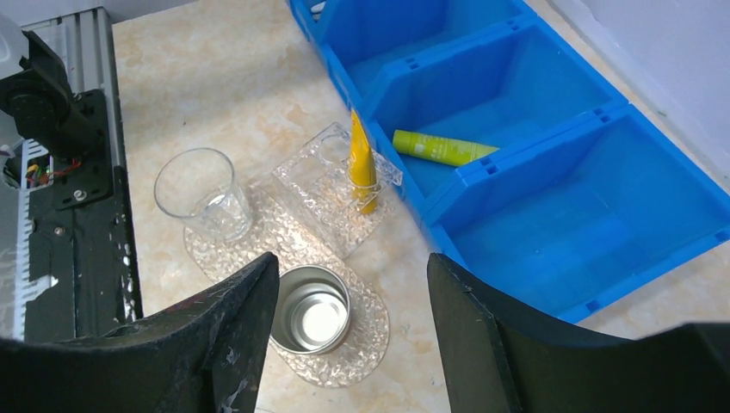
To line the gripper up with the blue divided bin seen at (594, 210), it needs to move 11.0 inches right.
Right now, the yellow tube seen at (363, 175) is 9.0 inches from the gripper tips.
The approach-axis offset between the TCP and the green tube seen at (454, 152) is 10.7 inches.
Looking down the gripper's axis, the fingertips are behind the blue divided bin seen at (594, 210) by 8.0 inches.
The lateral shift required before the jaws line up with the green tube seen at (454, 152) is 4.6 inches right.
